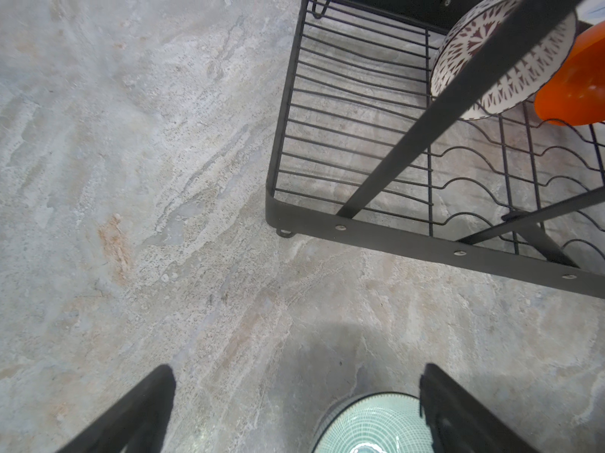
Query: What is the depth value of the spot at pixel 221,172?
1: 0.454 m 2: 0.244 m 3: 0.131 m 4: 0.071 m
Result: 2
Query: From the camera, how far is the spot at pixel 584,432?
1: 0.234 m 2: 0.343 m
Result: 1
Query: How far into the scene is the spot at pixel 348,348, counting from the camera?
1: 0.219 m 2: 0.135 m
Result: 1
